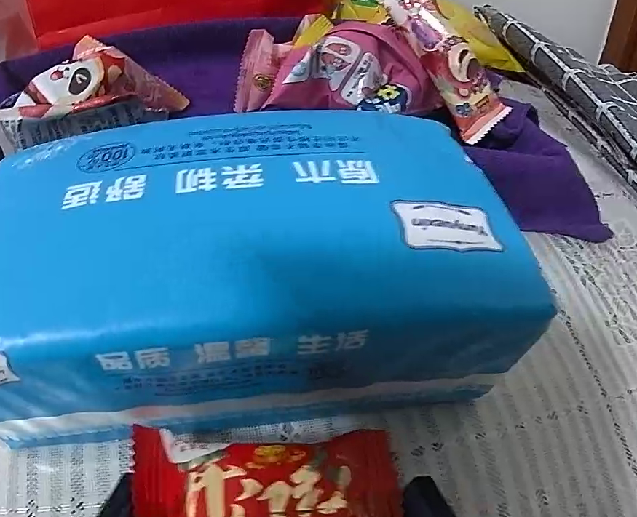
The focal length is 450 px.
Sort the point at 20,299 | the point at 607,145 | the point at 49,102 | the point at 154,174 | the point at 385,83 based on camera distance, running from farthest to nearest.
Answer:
the point at 607,145, the point at 385,83, the point at 49,102, the point at 154,174, the point at 20,299

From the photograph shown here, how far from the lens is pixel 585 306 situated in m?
0.174

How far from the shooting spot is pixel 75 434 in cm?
10.1

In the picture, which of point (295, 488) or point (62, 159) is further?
point (62, 159)

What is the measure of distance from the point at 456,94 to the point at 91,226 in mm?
184

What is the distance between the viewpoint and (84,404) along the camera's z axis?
90mm

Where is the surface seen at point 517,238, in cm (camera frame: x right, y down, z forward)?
(5.1, -0.7, 10.8)

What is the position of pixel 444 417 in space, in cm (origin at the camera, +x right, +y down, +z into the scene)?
(4.1, 4.8, 13.1)

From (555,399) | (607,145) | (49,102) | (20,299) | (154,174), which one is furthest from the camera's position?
(607,145)

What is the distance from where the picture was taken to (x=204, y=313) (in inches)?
3.23

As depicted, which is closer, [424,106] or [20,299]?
[20,299]

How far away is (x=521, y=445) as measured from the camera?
12.6cm

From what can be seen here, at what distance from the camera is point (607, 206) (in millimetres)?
236

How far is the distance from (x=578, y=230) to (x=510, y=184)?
5.6 centimetres

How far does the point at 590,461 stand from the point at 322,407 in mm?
99

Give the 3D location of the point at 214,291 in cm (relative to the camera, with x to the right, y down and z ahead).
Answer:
(-2.0, 0.6, 8.5)

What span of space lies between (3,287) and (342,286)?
2.91 inches

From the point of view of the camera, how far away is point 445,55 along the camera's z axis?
0.662 feet

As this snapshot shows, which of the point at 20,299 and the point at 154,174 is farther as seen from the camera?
the point at 154,174

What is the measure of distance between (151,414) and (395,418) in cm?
7.2

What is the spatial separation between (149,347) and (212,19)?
30.2 cm

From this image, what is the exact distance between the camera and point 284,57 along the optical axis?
0.231 metres

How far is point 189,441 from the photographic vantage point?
0.356ft
